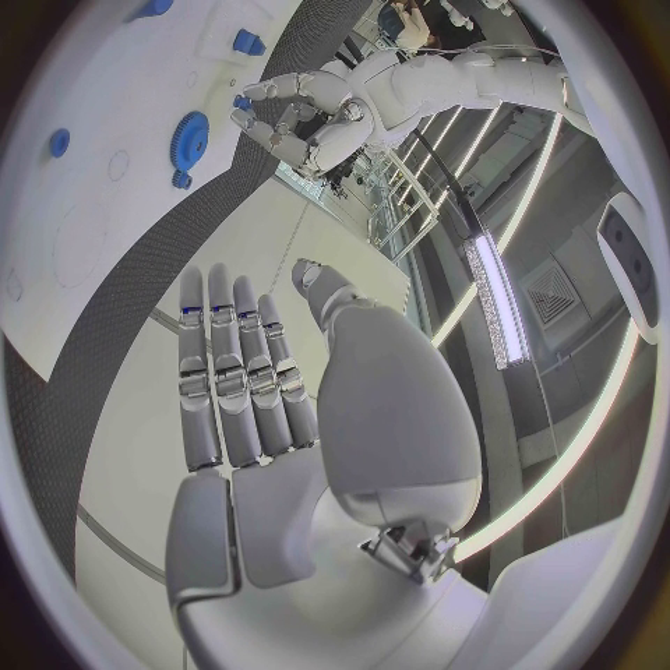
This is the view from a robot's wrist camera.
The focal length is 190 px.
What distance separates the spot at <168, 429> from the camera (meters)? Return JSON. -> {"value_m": 0.754}
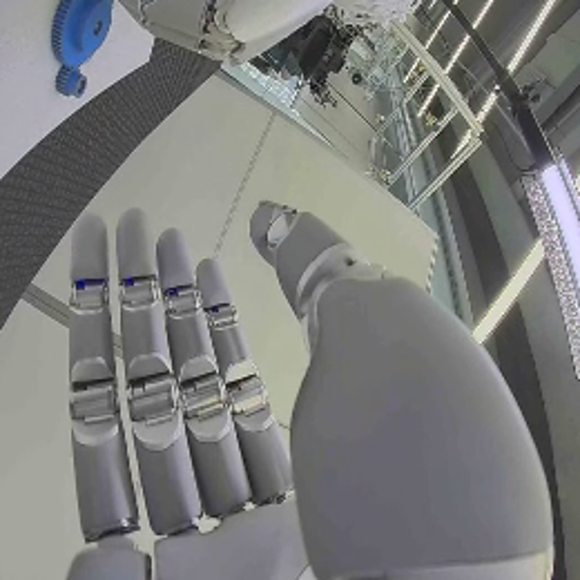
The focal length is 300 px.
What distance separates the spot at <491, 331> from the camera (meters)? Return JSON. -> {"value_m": 1.761}
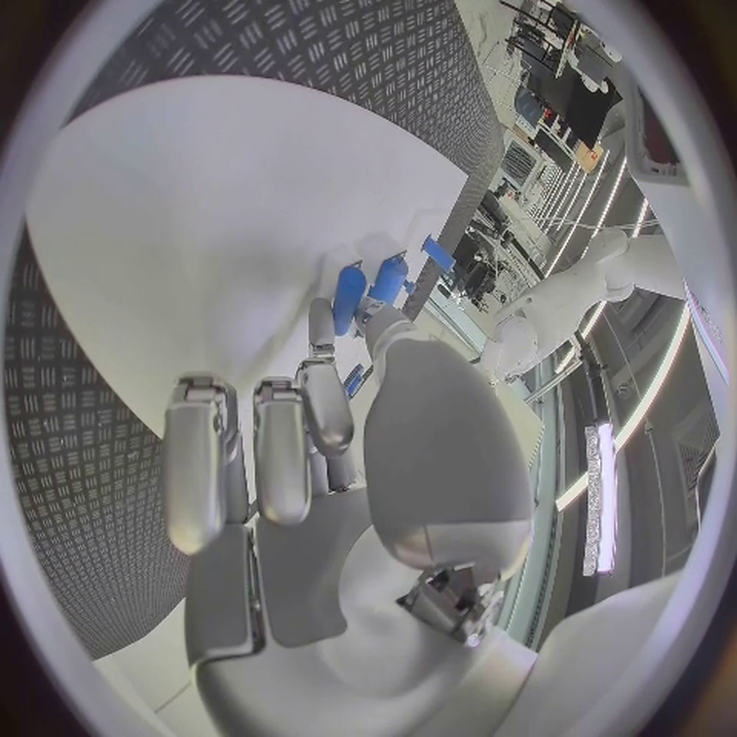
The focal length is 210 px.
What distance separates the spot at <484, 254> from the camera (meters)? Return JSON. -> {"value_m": 1.465}
